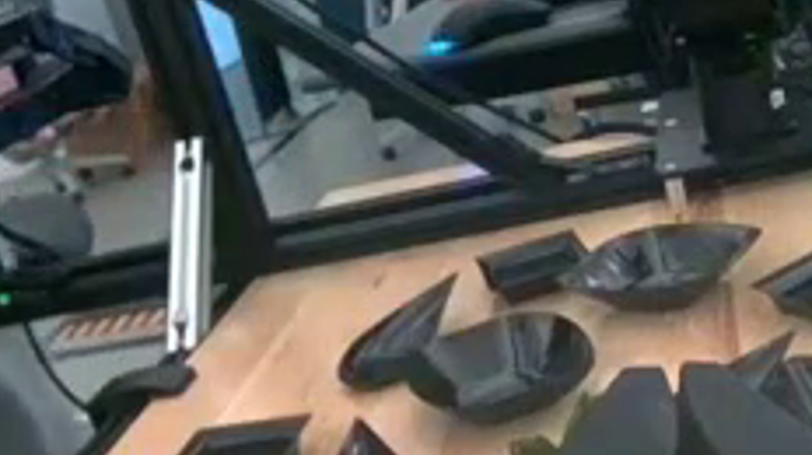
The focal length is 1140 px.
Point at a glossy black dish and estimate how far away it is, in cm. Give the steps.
Location: (502, 369)
Endpoints: (422, 397), (591, 340)
Span in pixels = √((591 − 422)² + (397 − 340)²) = 178 px
True span ≈ 8.3 cm
Distance = focal length × true span / span in pixels = 1140 × 8.3 / 178 = 53.2 cm
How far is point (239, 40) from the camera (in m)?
0.802
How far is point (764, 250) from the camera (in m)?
0.642
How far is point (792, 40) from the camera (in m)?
0.763
